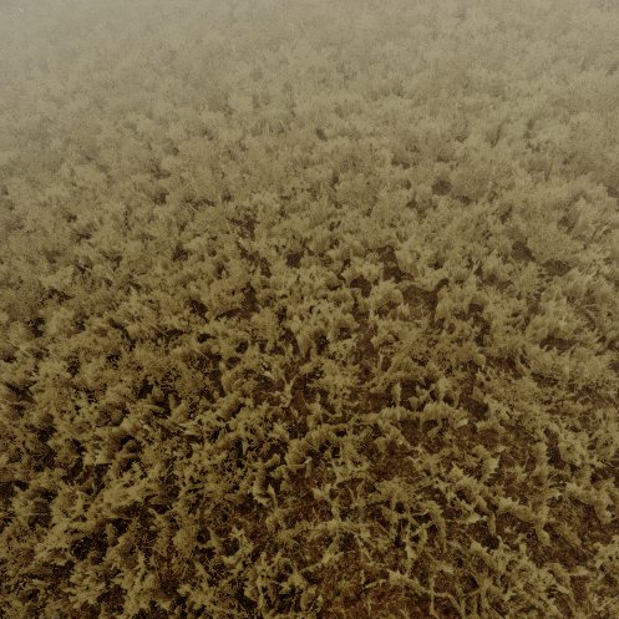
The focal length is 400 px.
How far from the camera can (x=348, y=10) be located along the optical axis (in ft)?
35.3

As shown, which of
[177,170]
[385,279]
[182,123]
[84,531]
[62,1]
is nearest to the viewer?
[84,531]

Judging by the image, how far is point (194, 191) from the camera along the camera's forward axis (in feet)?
24.2

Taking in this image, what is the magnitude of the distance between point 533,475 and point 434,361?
1516mm

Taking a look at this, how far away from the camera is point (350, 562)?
4.07 meters

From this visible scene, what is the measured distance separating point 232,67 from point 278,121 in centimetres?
268

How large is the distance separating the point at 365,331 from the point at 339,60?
22.8 feet

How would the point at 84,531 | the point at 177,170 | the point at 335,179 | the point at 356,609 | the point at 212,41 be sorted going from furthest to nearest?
1. the point at 212,41
2. the point at 177,170
3. the point at 335,179
4. the point at 84,531
5. the point at 356,609

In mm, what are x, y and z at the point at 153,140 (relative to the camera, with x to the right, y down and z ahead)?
(-3645, -3934, 9178)

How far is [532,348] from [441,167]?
349 cm

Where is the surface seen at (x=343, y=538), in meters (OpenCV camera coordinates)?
(0.35, 2.44, 4.20)

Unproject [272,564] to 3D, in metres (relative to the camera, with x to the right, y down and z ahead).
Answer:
(-0.37, 2.49, 3.81)

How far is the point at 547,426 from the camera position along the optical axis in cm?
420

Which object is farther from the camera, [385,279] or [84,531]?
[385,279]

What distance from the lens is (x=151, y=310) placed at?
224 inches

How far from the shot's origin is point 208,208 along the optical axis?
6.46 meters

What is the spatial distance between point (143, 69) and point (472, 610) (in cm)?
1256

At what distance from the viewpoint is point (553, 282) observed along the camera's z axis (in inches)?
211

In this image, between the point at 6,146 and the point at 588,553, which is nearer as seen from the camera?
the point at 588,553

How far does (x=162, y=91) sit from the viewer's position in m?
9.66

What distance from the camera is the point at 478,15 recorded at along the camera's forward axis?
28.5 ft

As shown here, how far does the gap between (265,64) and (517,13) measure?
217 inches

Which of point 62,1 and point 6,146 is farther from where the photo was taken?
point 62,1
